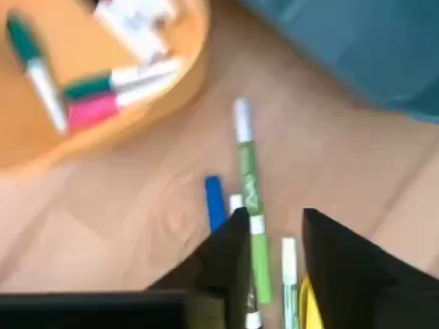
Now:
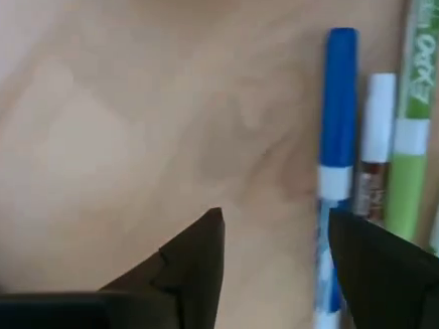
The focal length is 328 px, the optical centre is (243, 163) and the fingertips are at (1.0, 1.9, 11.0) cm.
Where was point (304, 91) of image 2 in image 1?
[199, 207]
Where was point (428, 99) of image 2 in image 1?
[257, 204]
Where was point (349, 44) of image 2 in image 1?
[216, 182]
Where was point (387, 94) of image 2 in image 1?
[238, 203]
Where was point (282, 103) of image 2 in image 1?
[190, 214]
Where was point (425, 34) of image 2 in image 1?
[248, 175]
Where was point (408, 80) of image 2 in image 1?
[246, 197]
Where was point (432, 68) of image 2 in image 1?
[255, 190]
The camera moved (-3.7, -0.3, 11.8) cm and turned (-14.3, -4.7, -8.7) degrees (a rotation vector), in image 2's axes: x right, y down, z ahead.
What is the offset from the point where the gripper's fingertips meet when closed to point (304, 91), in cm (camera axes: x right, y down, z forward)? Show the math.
Same point in image 1: (199, 207)
Lens distortion: small
Without the rotation = (199, 207) rotated by (14.3, 4.7, 8.7) degrees = (226, 120)
Disparity in x = 226 − 304 = -78 px
Pixels from centre = 226 − 243 = -17 px
Depth = (focal length × move right − pixels from centre × move ahead) / disparity = (328 × (-3.7) − (-17) × 11.8) / (-78) = (-1213.6 − (-200.6)) / (-78) = -1013 / (-78) = 13.0 cm
Right of the camera = (x − centre x) × depth / focal length = (304 − 243) × 13.0 / 328 = 2.4 cm
Down from the camera = (y − centre y) × depth / focal length = (91 − 163) × 13.0 / 328 = -2.9 cm
Offset = (right, down, depth) − fingertips = (2.4, -2.9, 13.0) − (1.0, 1.9, 11.0) = (1.4, -4.8, 2.0) cm
If I closed now, would that point be between the fingertips? no
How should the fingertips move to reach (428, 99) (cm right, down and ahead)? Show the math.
Same point in image 1: (257, 204)
Lens distortion: small
Without the rotation = (257, 204) rotated by (14.3, 4.7, 8.7) degrees = (284, 126)
Disparity in x = 284 − 428 = -144 px
Pixels from centre = 284 − 243 = 41 px
Depth = (focal length × move right − pixels from centre × move ahead) / disparity = (328 × (-3.7) − 41 × 11.8) / (-144) = (-1213.6 − 483.8) / (-144) = -1697.4 / (-144) = 11.8 cm
Right of the camera = (x − centre x) × depth / focal length = (428 − 243) × 11.8 / 328 = 6.7 cm
Down from the camera = (y − centre y) × depth / focal length = (99 − 163) × 11.8 / 328 = -2.3 cm
Offset = (right, down, depth) − fingertips = (6.7, -2.3, 11.8) − (1.0, 1.9, 11.0) = (5.7, -4.2, 0.8) cm
If I closed now, would that point be between the fingertips? no
